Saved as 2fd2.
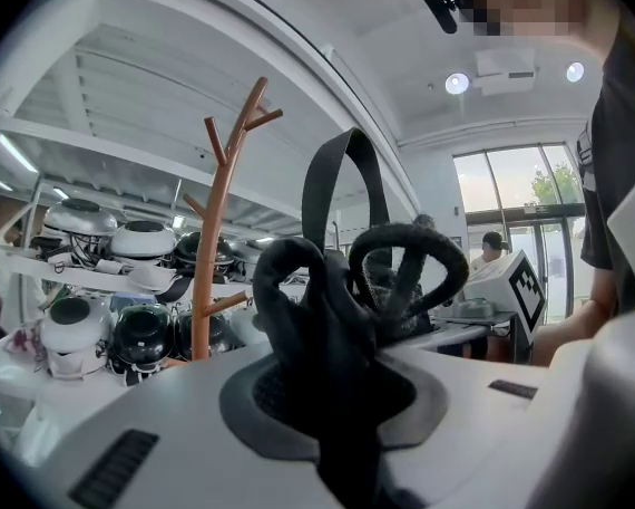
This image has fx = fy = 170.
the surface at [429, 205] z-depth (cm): 355.2
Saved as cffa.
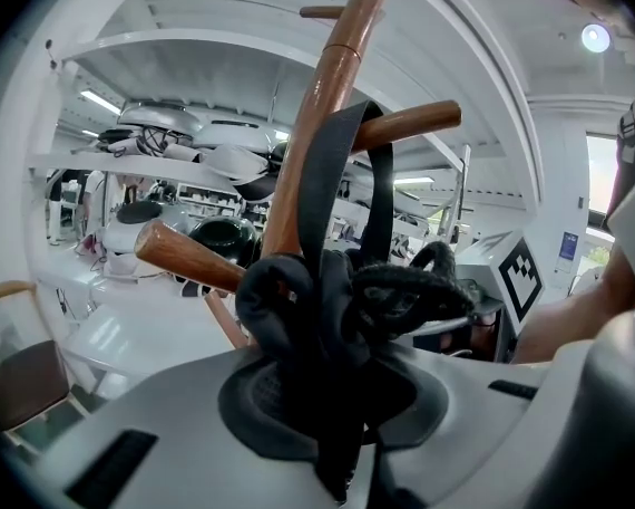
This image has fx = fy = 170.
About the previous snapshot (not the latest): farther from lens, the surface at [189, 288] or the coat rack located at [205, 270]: surface at [189, 288]
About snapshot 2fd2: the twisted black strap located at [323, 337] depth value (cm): 7.9
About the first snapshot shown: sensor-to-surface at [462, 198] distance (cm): 308.4
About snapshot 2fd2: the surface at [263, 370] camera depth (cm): 6.9
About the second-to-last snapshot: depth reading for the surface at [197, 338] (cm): 26.6
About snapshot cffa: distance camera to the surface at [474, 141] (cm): 142.6
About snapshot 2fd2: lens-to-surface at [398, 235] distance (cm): 6.6
